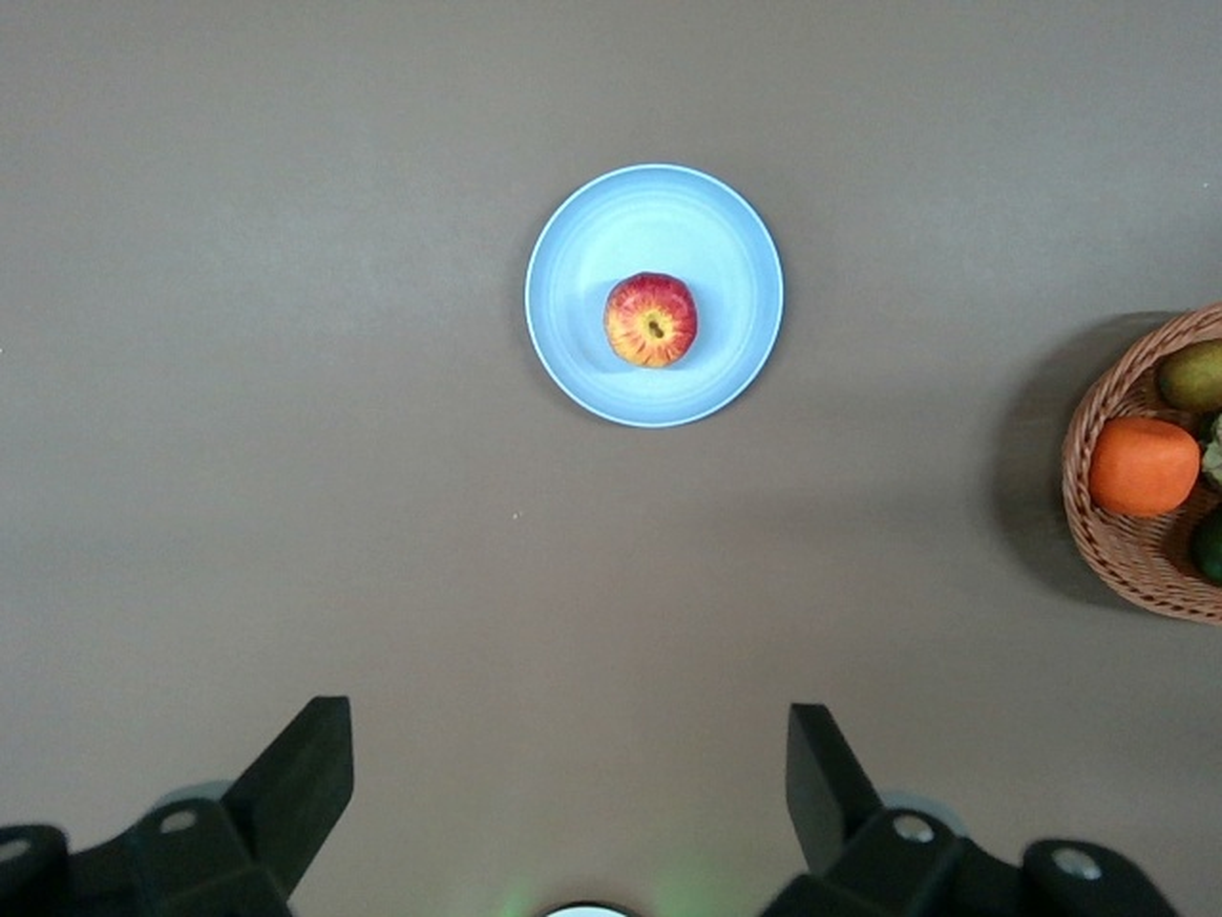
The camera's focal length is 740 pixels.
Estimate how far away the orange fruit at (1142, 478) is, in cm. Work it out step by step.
True size ≈ 7.1 cm
Edges: (1134, 515), (1155, 420)
Size in the image = √((1155 − 1134)² + (515 − 420)²) = 97 px
Distance = focal length × true size / size in the image = 740 × 7.1 / 97 = 54.2 cm
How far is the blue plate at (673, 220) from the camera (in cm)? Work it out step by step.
True size ≈ 19.9 cm
Edges: (653, 165), (653, 426)
Size in the image = 426 − 165 = 261 px
Distance = focal length × true size / size in the image = 740 × 19.9 / 261 = 56.4 cm
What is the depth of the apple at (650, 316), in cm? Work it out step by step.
True size ≈ 6.7 cm
Edges: (650, 274), (650, 367)
Size in the image = 367 − 274 = 93 px
Distance = focal length × true size / size in the image = 740 × 6.7 / 93 = 53.3 cm
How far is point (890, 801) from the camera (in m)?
0.676
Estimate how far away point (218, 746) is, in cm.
68.3
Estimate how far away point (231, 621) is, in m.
0.659
